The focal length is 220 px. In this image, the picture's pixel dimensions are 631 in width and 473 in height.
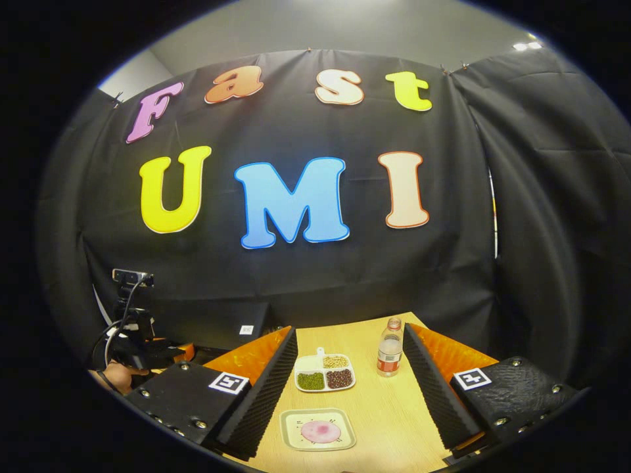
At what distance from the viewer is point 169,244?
601mm

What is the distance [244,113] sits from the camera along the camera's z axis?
0.57 meters

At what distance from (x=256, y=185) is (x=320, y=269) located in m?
0.36

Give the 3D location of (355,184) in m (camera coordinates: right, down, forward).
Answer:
(0.119, -0.181, 0.620)

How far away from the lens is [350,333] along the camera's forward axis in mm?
640

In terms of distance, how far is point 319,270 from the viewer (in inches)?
26.04

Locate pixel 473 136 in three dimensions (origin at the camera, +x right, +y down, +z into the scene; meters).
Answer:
(0.618, -0.475, 0.578)

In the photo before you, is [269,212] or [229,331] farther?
[269,212]

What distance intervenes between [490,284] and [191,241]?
117.0 cm

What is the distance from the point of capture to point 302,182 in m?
0.61

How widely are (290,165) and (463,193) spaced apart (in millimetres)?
621

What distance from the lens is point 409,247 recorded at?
65.7 cm

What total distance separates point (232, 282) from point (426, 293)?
708mm

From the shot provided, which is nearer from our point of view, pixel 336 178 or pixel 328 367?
pixel 328 367

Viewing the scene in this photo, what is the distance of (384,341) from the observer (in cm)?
39.3

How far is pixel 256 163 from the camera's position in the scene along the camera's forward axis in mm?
590

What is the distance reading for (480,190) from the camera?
60.2 centimetres

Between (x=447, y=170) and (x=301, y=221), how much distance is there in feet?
1.84

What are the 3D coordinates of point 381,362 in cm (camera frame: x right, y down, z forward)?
(14.5, 34.3, 39.6)

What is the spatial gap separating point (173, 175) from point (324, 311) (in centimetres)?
75.4

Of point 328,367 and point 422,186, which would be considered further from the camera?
point 422,186
